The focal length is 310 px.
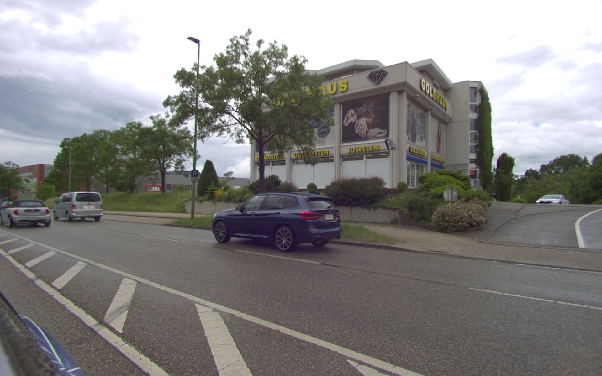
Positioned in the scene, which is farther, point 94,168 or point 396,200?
point 94,168

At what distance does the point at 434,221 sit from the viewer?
13.6m

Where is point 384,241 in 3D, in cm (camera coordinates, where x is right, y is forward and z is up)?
(284, 1001, -169)

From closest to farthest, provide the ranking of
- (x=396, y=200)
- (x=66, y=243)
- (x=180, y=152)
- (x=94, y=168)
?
(x=66, y=243), (x=396, y=200), (x=180, y=152), (x=94, y=168)

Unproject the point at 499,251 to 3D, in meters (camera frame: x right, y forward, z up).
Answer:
(5.53, 8.51, -1.70)

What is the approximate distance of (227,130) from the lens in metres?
16.4

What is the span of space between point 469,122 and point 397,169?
14.3 m

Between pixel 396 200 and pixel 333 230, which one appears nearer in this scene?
pixel 333 230

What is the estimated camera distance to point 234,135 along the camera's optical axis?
690 inches

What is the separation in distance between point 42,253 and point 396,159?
2044 centimetres

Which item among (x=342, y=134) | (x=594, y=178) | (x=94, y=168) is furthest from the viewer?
(x=594, y=178)

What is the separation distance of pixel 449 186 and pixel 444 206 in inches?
109

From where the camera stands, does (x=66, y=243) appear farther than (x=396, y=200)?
No

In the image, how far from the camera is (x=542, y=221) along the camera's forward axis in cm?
1237

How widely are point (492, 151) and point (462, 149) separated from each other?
548 cm

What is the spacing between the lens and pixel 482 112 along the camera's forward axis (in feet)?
103

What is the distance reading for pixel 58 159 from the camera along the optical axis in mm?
54551

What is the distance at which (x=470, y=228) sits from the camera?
39.1 ft

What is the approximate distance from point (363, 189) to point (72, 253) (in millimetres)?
14154

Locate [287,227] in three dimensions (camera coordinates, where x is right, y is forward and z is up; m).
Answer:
(-0.24, 8.55, -1.08)

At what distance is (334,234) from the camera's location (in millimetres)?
7643

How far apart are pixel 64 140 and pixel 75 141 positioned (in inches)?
64.8

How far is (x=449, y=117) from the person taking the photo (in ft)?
104
